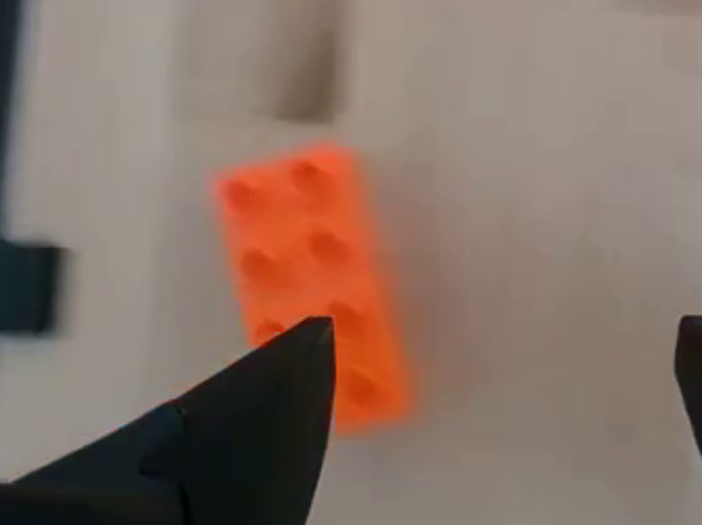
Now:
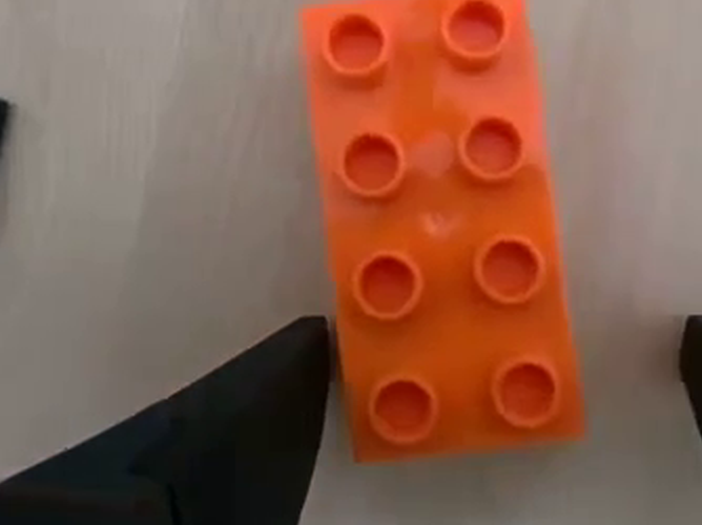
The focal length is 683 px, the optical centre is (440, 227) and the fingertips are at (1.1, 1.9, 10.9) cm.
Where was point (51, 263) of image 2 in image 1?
[100, 345]
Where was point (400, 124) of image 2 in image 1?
[271, 242]
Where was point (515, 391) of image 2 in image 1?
[355, 390]
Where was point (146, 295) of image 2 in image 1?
[159, 358]
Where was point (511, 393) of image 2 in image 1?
[353, 391]
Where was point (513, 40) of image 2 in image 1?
[335, 182]
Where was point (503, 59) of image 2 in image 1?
[325, 195]
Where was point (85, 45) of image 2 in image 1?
[104, 206]
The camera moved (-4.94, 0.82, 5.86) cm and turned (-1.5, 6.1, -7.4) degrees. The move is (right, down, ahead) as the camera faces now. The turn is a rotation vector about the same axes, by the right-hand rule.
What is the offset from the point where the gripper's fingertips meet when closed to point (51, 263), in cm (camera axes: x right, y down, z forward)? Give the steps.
Same point in image 1: (100, 345)
Lens distortion: small
Corrected for the turn = (100, 345) rotated by (1.5, -6.1, 7.4) degrees = (-7, 281)
Shift in x = -7 - 51 = -58 px
Pixels from centre = -7 - 440 = -447 px
Depth = (focal length * move right - pixels from centre * move ahead) / shift = (683 * (-4.94) - (-447) * 5.86) / (-58) = (-3374.02 - (-2619.42)) / (-58) = -754.6 / (-58) = 13.0 cm
Right of the camera = (x - centre x) * depth / focal length = (51 - 440) * 13.0 / 683 = -7.4 cm
Down from the camera = (y - centre y) * depth / focal length = (263 - 227) * 13.0 / 683 = 0.7 cm
Offset = (right, down, depth) - fingertips = (-7.4, 0.7, 13.0) - (1.1, 1.9, 10.9) = (-8.5, -1.2, 2.1) cm
Would closing now pinch that exact spot? no
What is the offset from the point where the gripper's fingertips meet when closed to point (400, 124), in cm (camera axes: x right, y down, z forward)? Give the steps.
Same point in image 1: (271, 242)
Lens distortion: small
Corrected for the turn = (271, 242) rotated by (1.5, -6.1, 7.4) degrees = (192, 197)
Shift in x = 192 - 400 = -208 px
Pixels from centre = 192 - 440 = -248 px
Depth = (focal length * move right - pixels from centre * move ahead) / shift = (683 * (-4.94) - (-248) * 5.86) / (-208) = (-3374.02 - (-1453.28)) / (-208) = -1920.74 / (-208) = 9.2 cm
Right of the camera = (x - centre x) * depth / focal length = (400 - 440) * 9.2 / 683 = -0.5 cm
Down from the camera = (y - centre y) * depth / focal length = (124 - 227) * 9.2 / 683 = -1.4 cm
Offset = (right, down, depth) - fingertips = (-0.5, -1.4, 9.2) - (1.1, 1.9, 10.9) = (-1.6, -3.3, -1.7) cm
Would closing now pinch that exact spot? no
